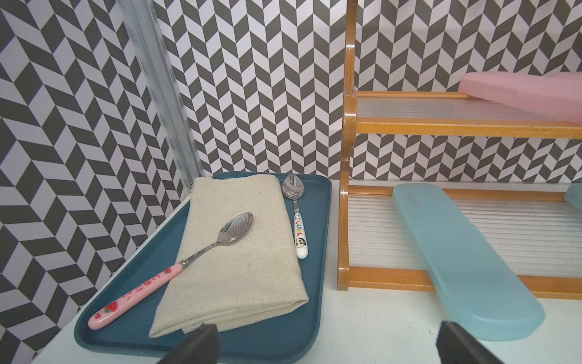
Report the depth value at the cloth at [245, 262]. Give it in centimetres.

I'd estimate 28 centimetres.

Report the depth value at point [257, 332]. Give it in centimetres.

I'd estimate 22 centimetres.

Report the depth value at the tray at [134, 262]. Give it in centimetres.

I'd estimate 32 centimetres.

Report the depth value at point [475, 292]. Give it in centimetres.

I'd estimate 20 centimetres.

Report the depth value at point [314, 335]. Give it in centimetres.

I'd estimate 20 centimetres.

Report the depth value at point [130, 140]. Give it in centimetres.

I'd estimate 41 centimetres.

